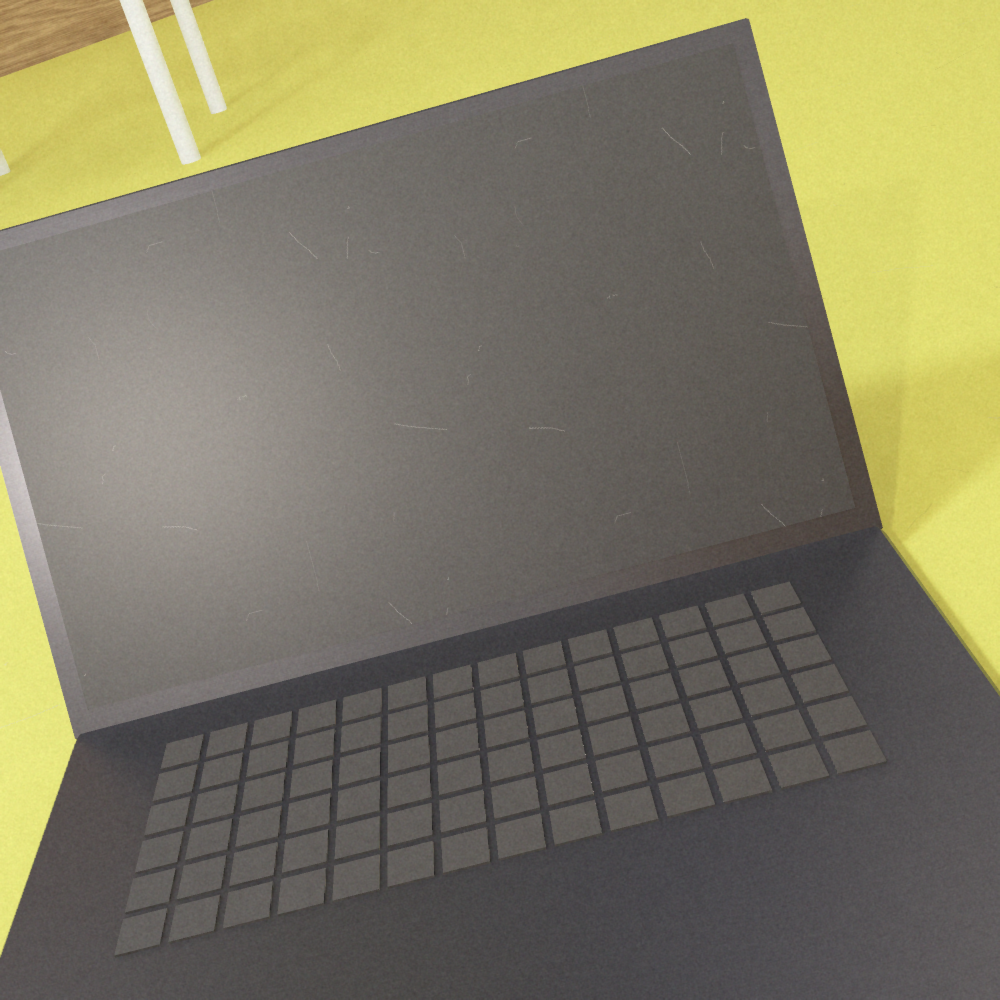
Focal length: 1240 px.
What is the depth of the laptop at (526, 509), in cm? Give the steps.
Physical size: about 36.8 cm
Endpoints: (12, 509), (877, 509)
Size in pixels = 877 - 12 = 865 px
Distance = focal length * physical size / size in pixels = 1240 * 36.8 / 865 = 52.8 cm
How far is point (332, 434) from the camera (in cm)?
52.8
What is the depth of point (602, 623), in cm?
50.9
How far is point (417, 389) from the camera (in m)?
0.526
